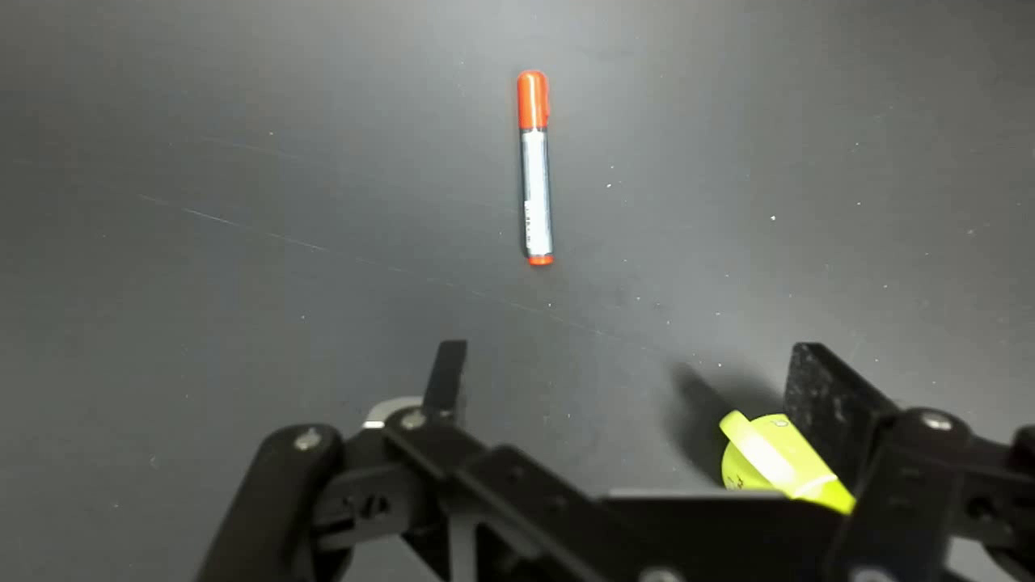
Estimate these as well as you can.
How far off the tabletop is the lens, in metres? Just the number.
0.432

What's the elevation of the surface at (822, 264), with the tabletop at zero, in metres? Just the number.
0.000

